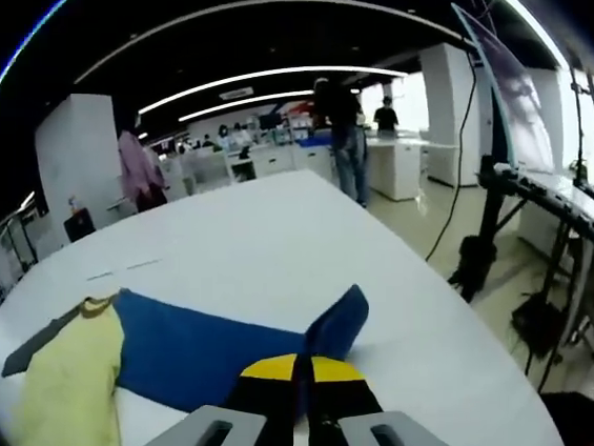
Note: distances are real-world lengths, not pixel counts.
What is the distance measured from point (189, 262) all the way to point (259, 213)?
23.4 centimetres

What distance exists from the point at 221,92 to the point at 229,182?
455.3 cm

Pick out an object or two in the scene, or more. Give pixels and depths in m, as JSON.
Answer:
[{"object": "blue sleeve", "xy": [211, 345], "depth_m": 0.199}]

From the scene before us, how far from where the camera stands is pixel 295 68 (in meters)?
4.16

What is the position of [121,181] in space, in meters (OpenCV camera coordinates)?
(-2.053, -0.575, 2.010)

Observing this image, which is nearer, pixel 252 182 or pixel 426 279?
pixel 426 279

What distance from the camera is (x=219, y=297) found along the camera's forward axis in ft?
0.92

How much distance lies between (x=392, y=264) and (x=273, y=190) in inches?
21.15

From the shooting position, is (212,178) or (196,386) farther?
(212,178)

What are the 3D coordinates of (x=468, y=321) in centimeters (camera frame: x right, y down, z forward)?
(18.5, 9.8, 17.0)

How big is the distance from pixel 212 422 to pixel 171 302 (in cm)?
29.3

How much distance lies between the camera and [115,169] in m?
2.41

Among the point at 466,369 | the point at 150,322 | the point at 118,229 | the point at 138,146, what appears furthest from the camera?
the point at 138,146

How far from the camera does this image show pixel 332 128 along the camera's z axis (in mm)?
2115

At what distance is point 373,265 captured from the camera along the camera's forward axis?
0.964 ft

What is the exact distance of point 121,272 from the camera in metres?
0.39

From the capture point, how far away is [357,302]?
15.6 centimetres

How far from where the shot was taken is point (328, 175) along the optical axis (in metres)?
2.35
